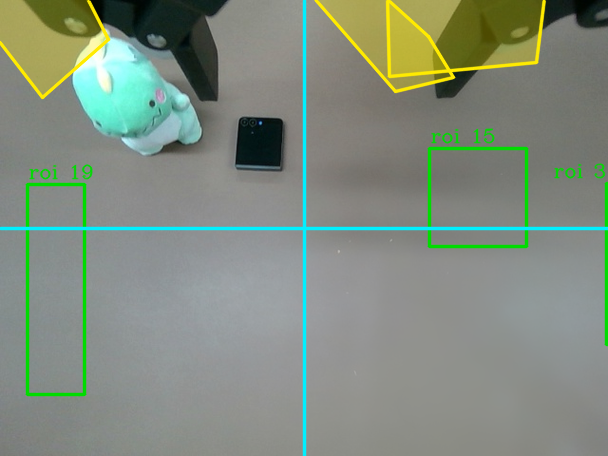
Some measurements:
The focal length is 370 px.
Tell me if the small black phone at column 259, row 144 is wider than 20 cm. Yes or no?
no
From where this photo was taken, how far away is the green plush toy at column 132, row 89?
40.7 cm
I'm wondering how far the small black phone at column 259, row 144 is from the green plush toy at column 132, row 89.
20.7 cm
